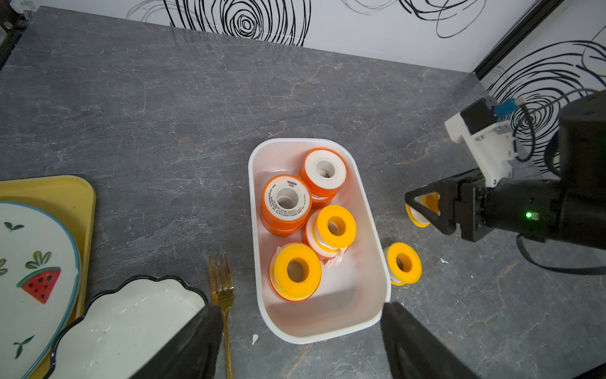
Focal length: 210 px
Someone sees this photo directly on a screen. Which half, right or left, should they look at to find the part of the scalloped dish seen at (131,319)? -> Left
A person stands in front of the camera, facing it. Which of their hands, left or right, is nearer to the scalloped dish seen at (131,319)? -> Right
